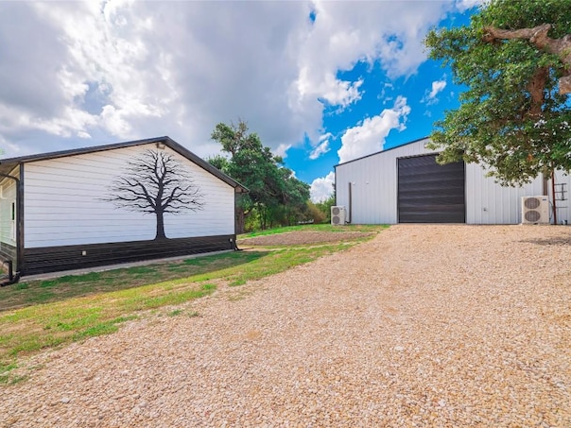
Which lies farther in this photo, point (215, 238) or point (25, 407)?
point (215, 238)

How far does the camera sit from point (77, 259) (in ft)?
23.8

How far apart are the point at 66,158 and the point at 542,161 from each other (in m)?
12.7

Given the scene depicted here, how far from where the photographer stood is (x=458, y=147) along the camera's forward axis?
8.13 metres

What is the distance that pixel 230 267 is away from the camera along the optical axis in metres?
7.12

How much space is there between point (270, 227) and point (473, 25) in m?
19.8

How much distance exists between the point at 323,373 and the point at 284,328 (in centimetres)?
95

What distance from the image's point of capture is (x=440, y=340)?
2.42m

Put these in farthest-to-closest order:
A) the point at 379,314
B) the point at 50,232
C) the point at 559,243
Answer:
the point at 50,232 > the point at 559,243 > the point at 379,314

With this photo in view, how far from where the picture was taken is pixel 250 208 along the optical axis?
69.0 feet

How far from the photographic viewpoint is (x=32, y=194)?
21.5 feet

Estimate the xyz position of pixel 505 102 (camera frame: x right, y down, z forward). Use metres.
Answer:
(5.56, -2.82, 6.24)

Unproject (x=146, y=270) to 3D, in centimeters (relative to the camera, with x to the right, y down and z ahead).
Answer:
(-401, 164, 716)

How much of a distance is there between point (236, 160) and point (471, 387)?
19.4 m

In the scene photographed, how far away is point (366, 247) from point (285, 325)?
5.93 meters

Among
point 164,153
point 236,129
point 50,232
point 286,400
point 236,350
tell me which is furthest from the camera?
point 236,129

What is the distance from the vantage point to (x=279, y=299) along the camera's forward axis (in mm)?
3984

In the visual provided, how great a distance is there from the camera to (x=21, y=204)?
252 inches

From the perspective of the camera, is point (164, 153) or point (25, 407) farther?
point (164, 153)

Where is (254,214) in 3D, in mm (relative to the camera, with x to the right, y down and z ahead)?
(-2984, 10, 24359)

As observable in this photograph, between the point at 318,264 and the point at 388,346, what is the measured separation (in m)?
4.05

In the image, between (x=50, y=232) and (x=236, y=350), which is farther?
(x=50, y=232)

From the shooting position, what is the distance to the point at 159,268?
7.39m
